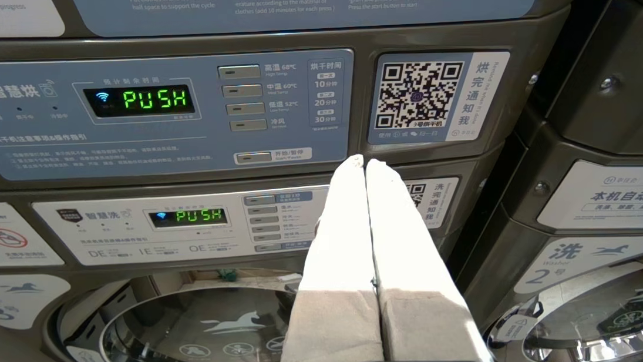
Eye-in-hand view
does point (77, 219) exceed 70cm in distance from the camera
No
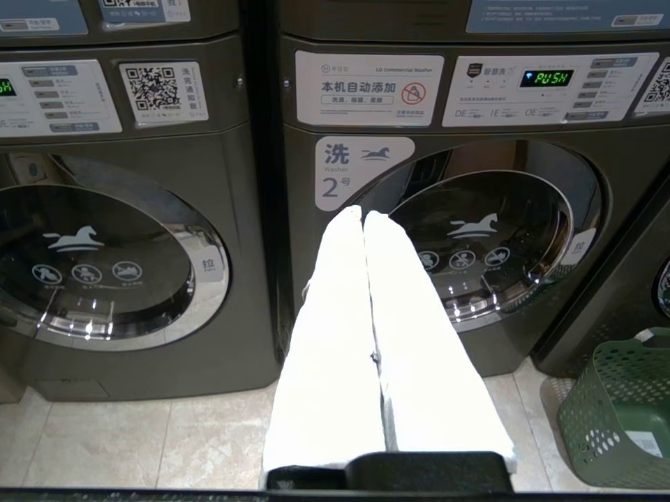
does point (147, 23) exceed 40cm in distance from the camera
Yes
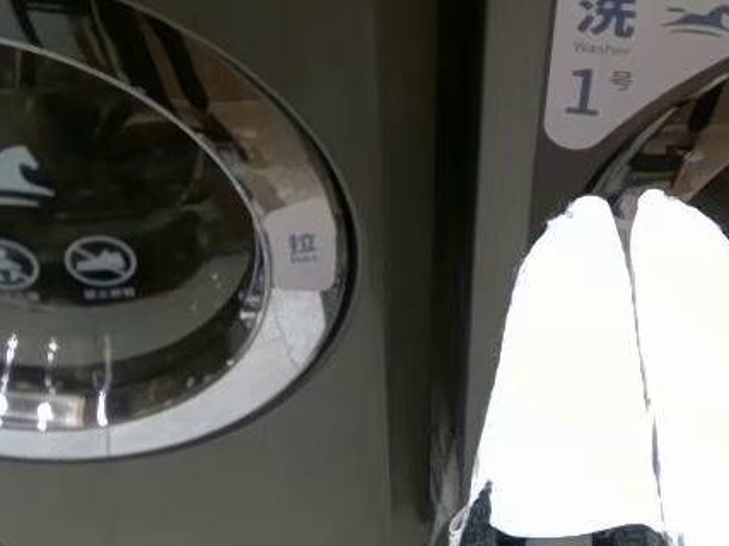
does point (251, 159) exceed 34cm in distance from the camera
Yes
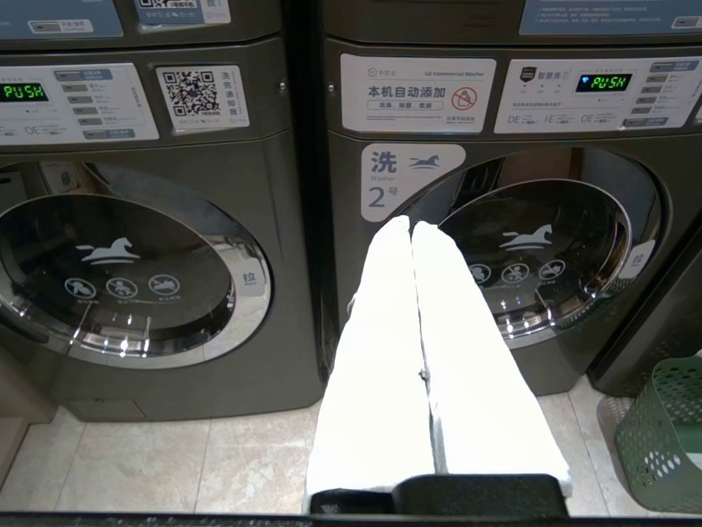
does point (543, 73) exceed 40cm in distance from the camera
Yes
